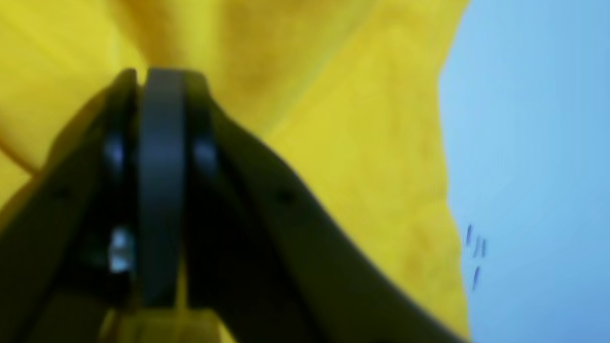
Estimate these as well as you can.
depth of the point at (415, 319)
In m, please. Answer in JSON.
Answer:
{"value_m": 0.066}
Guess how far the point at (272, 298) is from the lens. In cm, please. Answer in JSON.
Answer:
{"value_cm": 7.2}
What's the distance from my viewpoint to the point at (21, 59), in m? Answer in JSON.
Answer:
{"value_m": 0.102}
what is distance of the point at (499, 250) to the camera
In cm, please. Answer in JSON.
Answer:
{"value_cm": 17.4}
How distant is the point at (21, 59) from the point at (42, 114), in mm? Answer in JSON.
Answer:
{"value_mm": 12}
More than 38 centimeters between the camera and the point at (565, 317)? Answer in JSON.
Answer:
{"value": false}
